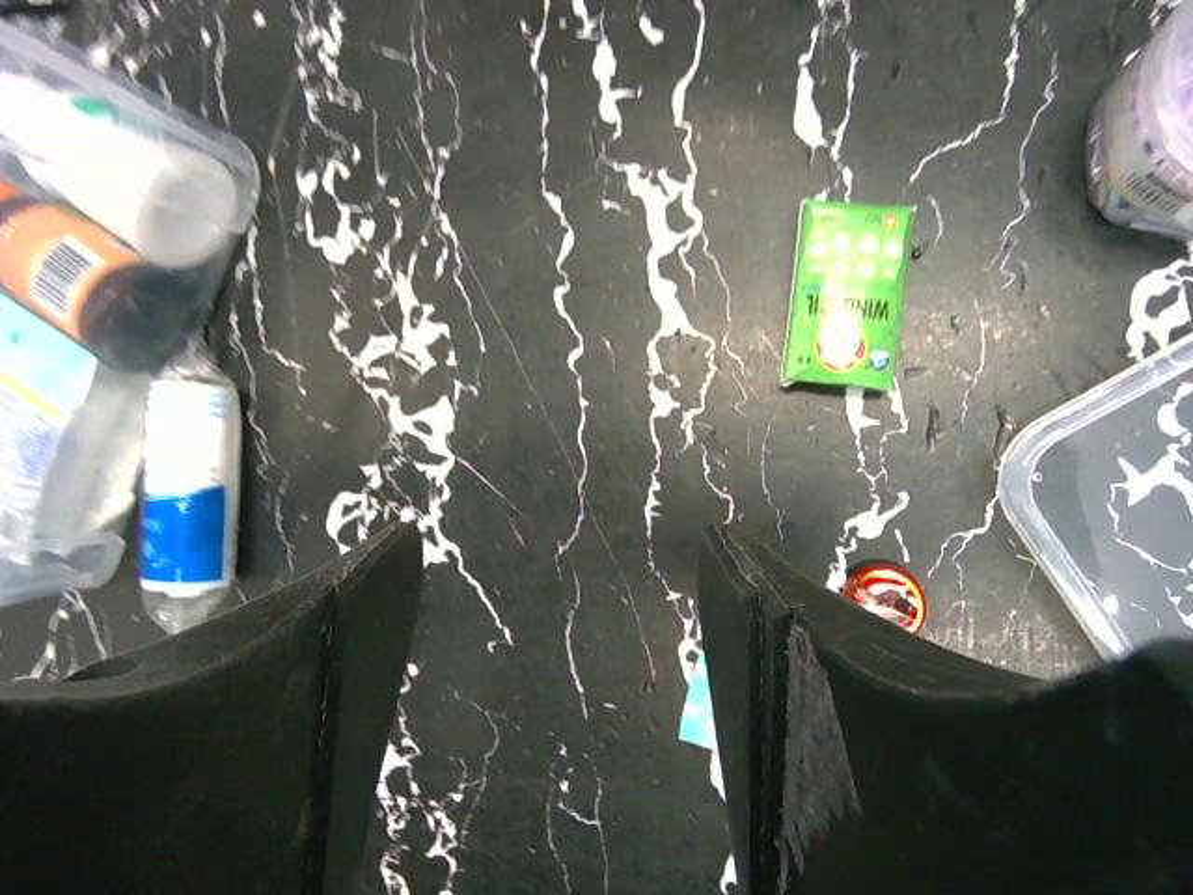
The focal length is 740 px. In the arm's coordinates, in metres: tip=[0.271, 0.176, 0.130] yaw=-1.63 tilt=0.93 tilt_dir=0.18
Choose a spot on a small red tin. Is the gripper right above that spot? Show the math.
Small red tin: pixel (882, 595)
Going straight down, the gripper lands at: (666, 506)
Error right in the picture ≈ 0.072 m
Error up in the picture ≈ -0.028 m
Picture right, in the arm's axes = (cos(yaw), sin(yaw)) = (cos(-1.63), sin(-1.63)) = (-0.059, -0.998)
Picture up, in the arm's axes = (-sin(yaw), cos(yaw)) = (0.998, -0.059)
Move = error right · picture right + error up · picture up = 0.072 · (-0.059, -0.998) + (-0.028) · (0.998, -0.059) = (-0.032, -0.070) m
Target = tip + move = (0.271, 0.176) + (-0.032, -0.070) = (0.239, 0.106) m
Distance to move = √((-0.032)² + (-0.070)²) = 0.077 m
Lined up (within 0.02 m)? 0.077 ≥ 0.02, so no
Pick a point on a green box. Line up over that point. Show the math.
Green box: pixel (849, 293)
Going straight down, the gripper lands at: (666, 506)
Error right in the picture ≈ 0.061 m
Error up in the picture ≈ 0.067 m
Picture right, in the arm's axes = (cos(yaw), sin(yaw)) = (cos(-1.63), sin(-1.63)) = (-0.059, -0.998)
Picture up, in the arm's axes = (-sin(yaw), cos(yaw)) = (0.998, -0.059)
Move = error right · picture right + error up · picture up = 0.061 · (-0.059, -0.998) + 0.067 · (0.998, -0.059) = (0.063, -0.065) m
Target = tip + move = (0.271, 0.176) + (0.063, -0.065) = (0.334, 0.111) m
Distance to move = √(0.063² + (-0.065)²) = 0.091 m
Lined up already (within 0.02 m)? 0.091 ≥ 0.02, so no
